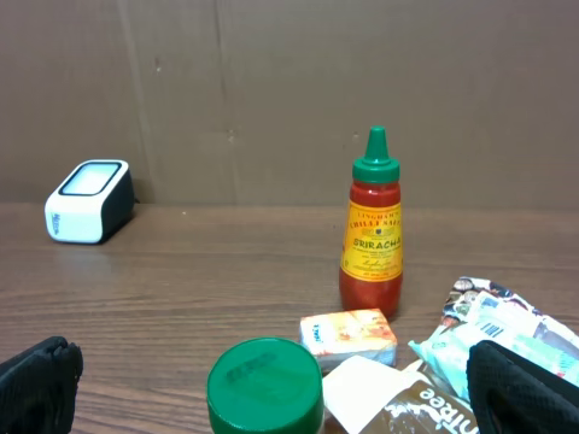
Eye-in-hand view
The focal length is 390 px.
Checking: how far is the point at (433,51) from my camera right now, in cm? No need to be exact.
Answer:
52cm.
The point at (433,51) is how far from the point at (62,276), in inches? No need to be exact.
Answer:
22in.
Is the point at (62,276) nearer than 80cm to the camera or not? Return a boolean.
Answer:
True
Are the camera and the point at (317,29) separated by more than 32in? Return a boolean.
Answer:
False
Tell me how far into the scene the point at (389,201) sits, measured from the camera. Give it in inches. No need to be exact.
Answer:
13in.
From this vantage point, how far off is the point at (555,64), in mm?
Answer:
507mm.
